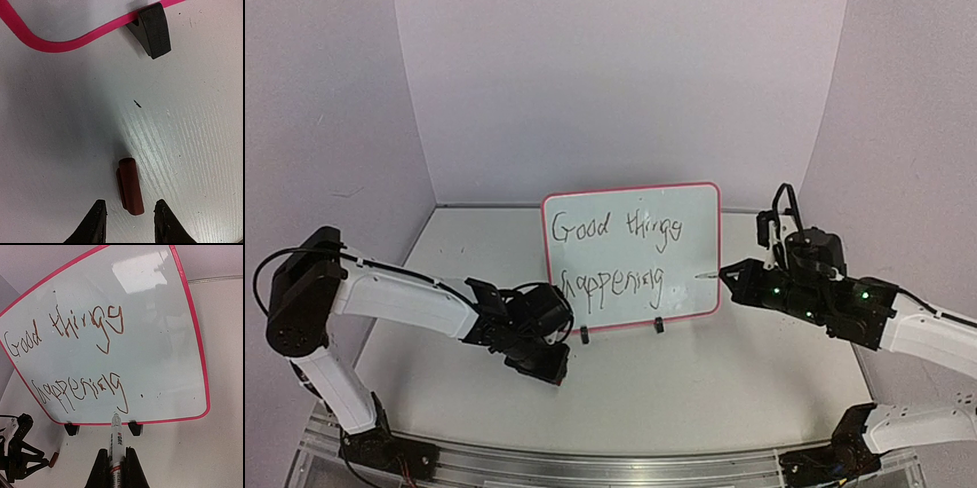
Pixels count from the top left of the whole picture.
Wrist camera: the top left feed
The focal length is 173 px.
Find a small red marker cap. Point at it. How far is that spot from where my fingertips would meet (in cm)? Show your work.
Where the fingertips would meet: at (132, 205), depth ≈ 9.4 cm
Small red marker cap: at (129, 186), depth ≈ 11.0 cm
Forward = object depth - fingertip depth = 11.0 - 9.4 = 1.6 cm
Right of the fingertips ≈ -0.2 cm
Down from the fingertips ≈ -0.6 cm
Distance = sqrt(forward^2 + right^2 + down^2) = sqrt(1.6^2 + (-0.2)^2 + (-0.6)^2) = 1.7 cm
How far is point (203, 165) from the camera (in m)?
0.125
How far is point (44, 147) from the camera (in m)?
0.104
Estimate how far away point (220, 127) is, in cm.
12.4
